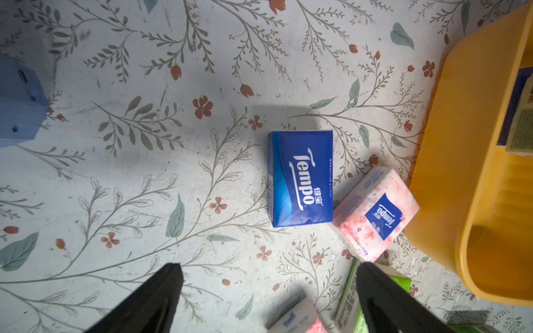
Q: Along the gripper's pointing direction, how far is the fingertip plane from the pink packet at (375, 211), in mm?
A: around 69 mm
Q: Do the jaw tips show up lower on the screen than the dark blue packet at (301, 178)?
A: yes
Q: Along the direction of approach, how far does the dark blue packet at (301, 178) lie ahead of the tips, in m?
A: around 0.067 m
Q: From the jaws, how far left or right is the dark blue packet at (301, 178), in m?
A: right by 0.028 m
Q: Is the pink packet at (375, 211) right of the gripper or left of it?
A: right
